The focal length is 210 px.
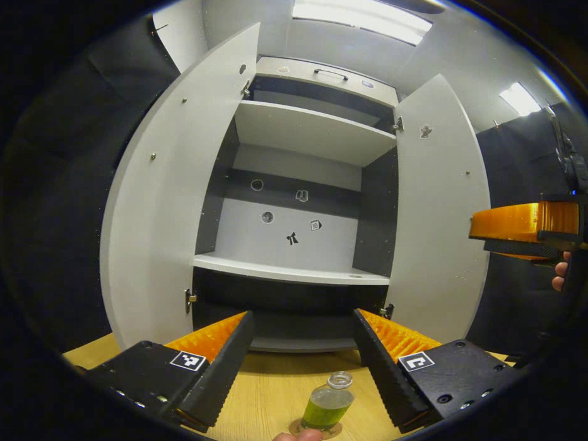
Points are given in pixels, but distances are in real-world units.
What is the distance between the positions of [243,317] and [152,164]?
0.19 meters

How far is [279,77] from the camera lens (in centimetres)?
46.6

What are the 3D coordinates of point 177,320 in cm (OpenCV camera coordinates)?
(-20.7, 19.2, 27.1)

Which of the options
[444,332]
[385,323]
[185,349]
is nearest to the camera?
[185,349]

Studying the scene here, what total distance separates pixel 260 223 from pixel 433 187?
20.40 inches

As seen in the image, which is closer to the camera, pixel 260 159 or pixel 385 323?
pixel 385 323

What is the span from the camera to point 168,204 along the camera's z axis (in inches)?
9.29

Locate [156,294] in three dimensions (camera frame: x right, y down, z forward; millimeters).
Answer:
(-187, 109, 208)

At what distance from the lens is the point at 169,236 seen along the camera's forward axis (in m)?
0.25

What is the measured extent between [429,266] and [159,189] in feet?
1.54

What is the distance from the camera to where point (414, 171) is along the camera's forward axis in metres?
0.42

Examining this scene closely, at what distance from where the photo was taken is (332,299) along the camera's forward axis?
671mm

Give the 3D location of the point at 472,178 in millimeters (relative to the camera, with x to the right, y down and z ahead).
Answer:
(303, -87, 242)

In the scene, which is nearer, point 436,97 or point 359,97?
point 436,97

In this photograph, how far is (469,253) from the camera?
9.33 inches

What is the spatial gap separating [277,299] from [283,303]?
1.03 inches

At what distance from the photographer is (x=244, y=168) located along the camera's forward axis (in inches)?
26.28

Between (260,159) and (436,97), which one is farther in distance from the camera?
(260,159)

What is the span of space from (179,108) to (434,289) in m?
0.52

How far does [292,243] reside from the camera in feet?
2.23

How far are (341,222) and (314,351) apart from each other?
48.3 centimetres

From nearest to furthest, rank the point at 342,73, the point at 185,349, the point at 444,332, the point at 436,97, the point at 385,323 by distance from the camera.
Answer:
the point at 185,349 → the point at 385,323 → the point at 444,332 → the point at 436,97 → the point at 342,73

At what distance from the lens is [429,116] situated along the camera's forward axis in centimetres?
34.4
